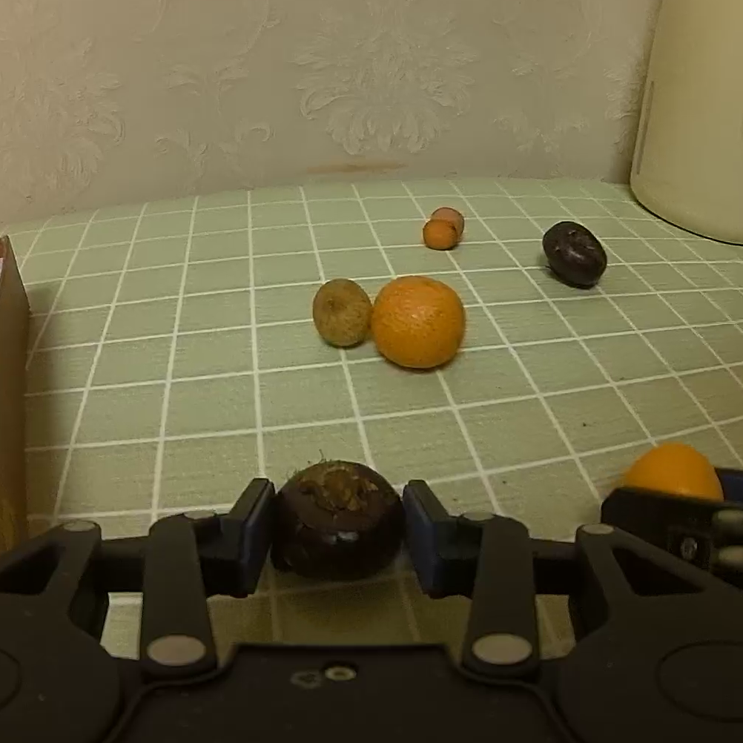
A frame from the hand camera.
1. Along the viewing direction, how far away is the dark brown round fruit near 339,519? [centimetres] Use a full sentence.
From the lens, the dark brown round fruit near 339,519 is about 13.4 centimetres away.
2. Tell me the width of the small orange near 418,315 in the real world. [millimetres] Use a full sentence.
The real width of the small orange near 418,315 is roughly 38 millimetres.
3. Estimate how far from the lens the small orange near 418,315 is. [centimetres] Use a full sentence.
Looking through the camera, the small orange near 418,315 is about 21.4 centimetres away.
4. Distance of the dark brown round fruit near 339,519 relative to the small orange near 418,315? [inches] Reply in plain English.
Straight-line distance, the small orange near 418,315 to the dark brown round fruit near 339,519: 4.0 inches.
